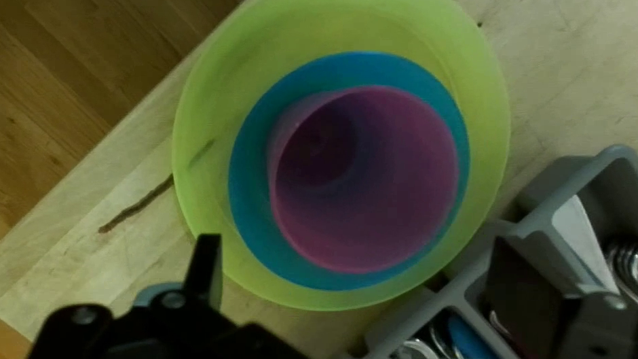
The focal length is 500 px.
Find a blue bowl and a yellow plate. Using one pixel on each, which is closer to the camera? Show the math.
Blue bowl: pixel (347, 69), depth: about 22.1 cm
Yellow plate: pixel (341, 10), depth: about 26.1 cm
Comparison: 22.1 < 26.1
Closer to the camera: blue bowl
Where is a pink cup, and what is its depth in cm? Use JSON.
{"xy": [362, 158], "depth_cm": 27.1}
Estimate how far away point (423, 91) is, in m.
0.24
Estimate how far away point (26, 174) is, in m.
1.15
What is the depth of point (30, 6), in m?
1.05
